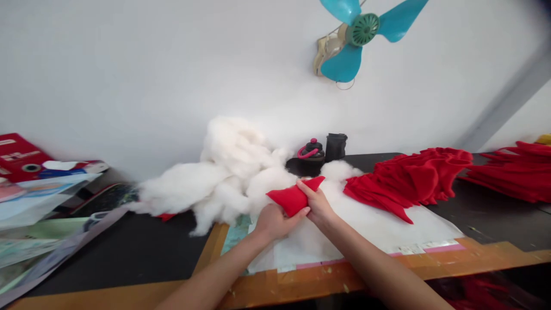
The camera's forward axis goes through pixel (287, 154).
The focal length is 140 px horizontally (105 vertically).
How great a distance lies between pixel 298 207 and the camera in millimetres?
288

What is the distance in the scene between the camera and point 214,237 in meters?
0.334

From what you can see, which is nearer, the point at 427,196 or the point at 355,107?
the point at 427,196

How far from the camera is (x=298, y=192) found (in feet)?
1.008

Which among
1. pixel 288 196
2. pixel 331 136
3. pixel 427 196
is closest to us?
pixel 288 196

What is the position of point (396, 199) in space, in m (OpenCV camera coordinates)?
(0.319, 0.174, 0.398)

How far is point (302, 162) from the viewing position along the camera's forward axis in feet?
2.353

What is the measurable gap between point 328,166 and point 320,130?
0.240 m

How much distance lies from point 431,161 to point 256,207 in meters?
0.463

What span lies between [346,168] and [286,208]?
1.071 ft

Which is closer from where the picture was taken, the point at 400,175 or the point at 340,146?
the point at 400,175

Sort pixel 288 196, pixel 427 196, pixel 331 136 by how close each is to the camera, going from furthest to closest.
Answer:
pixel 331 136, pixel 427 196, pixel 288 196

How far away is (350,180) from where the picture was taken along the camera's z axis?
1.557 feet

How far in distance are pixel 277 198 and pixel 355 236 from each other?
17.7 centimetres

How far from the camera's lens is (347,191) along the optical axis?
45.1 cm

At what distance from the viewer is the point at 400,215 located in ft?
1.208

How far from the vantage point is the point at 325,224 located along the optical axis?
0.917 feet

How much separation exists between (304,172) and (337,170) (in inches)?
9.33

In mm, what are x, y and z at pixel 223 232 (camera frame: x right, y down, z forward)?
(-162, 259, 345)

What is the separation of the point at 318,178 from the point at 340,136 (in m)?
0.327

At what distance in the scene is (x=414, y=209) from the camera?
0.410m

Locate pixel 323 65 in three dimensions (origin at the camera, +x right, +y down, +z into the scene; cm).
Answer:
(9.7, -31.8, 36.2)
